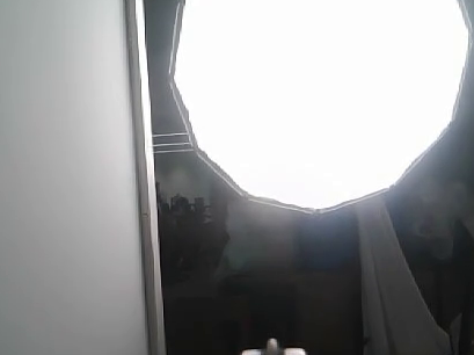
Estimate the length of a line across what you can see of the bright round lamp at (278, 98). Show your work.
Physical span ≈ 86.2 cm
Opposite edges: (177, 98), (456, 98)
Span in pixels = 456 - 177 = 279 px
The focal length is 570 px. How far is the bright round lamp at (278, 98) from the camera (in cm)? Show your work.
Depth = focal length · physical span / span in pixels = 570 · 86.2 / 279 = 176.1 cm
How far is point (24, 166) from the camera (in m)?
0.970
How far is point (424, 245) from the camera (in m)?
2.652
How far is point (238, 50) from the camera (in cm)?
180.5
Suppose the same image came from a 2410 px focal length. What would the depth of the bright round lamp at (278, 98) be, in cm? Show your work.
Depth = focal length · physical span / span in pixels = 2410 · 86.2 / 279 = 744.6 cm
